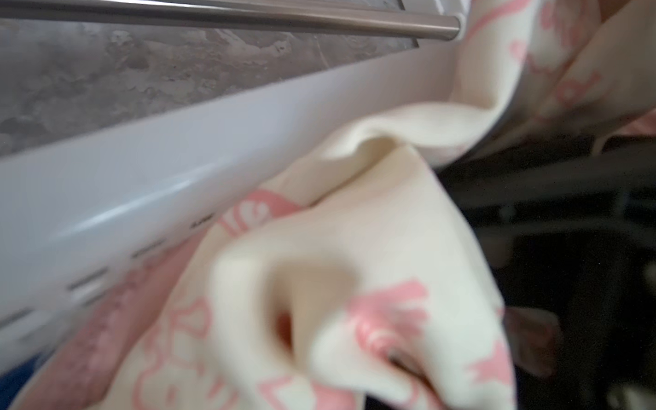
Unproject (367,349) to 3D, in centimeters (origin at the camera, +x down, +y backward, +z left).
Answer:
(2.6, -6.2, -0.7)

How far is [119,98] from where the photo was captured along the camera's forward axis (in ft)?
0.418

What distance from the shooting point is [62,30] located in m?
0.120

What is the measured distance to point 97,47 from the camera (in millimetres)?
126

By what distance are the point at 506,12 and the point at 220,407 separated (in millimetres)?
89

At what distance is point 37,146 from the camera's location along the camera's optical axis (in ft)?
0.355

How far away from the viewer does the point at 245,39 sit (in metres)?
0.170

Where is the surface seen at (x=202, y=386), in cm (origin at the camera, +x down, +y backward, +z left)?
(3.2, -5.7, 2.4)

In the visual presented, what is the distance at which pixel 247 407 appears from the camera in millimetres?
56

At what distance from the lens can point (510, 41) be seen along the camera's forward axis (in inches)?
2.51

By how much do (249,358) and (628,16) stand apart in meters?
0.100

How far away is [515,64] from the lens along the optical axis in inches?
2.60

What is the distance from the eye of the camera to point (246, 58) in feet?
0.553

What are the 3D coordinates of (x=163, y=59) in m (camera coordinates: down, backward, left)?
(-0.066, -0.141, 0.080)
